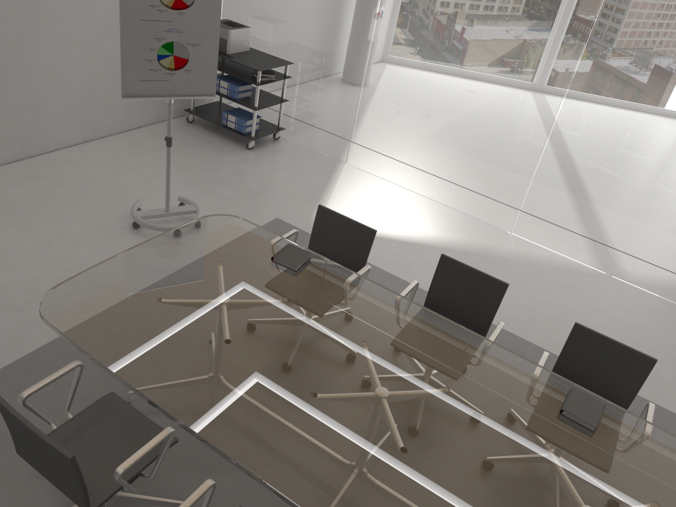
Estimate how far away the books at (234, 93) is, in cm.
613.4
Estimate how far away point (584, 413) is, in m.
2.611
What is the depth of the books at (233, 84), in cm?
609.7
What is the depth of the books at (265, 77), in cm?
594.4
